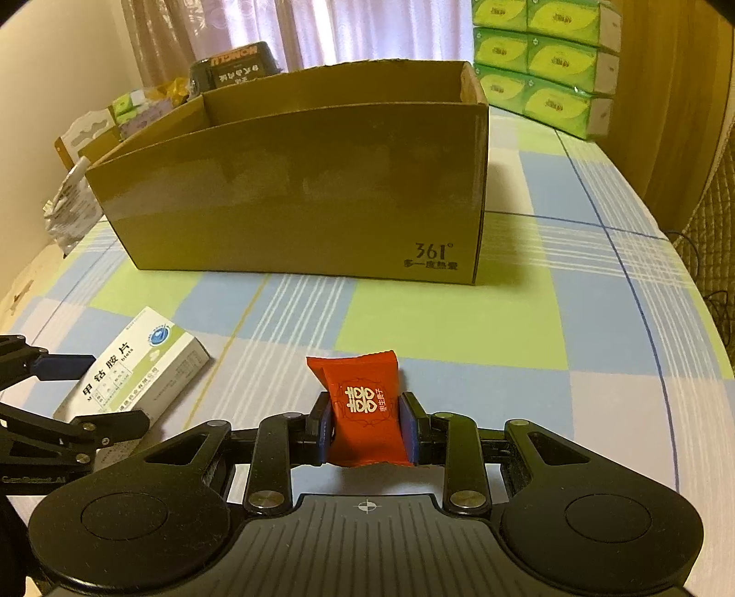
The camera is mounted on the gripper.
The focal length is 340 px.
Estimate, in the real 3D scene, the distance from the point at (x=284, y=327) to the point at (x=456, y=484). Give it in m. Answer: 0.183 metres
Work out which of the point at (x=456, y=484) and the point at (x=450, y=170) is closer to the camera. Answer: The point at (x=456, y=484)
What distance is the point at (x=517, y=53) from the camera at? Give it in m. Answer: 0.409 metres
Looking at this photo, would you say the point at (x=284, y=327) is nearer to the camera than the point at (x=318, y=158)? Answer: No
